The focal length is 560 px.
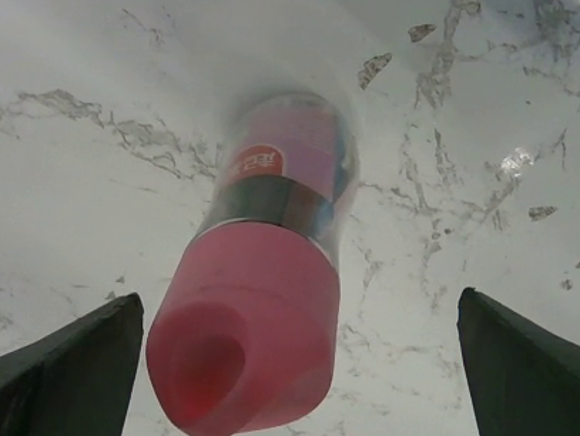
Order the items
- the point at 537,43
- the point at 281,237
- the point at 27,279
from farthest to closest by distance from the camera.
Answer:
1. the point at 27,279
2. the point at 537,43
3. the point at 281,237

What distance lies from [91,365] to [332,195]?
0.273ft

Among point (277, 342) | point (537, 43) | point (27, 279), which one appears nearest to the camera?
point (277, 342)

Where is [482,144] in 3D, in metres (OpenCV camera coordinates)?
(0.074, -0.028, 0.214)

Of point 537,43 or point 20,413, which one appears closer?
point 20,413

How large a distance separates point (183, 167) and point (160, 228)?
3.5 centimetres

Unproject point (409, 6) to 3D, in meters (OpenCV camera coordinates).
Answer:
(0.041, -0.072, 0.192)

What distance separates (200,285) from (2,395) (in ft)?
0.145

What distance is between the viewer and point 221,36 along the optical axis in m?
0.206

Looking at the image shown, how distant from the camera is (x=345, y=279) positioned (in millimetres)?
258

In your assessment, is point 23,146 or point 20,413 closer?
point 20,413

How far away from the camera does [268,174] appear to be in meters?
0.157

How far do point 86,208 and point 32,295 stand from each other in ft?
0.228

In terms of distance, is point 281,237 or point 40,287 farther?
point 40,287

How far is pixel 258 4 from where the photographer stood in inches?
7.82

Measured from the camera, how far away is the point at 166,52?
212mm

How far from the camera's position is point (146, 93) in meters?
0.222

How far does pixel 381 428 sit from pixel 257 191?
21.2 cm

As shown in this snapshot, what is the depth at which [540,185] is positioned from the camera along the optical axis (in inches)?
8.66

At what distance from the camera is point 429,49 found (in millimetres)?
198

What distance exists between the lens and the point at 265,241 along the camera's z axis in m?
0.127

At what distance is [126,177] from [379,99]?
0.372 feet

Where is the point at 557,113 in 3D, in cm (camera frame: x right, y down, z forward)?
(9.9, -3.9, 20.4)
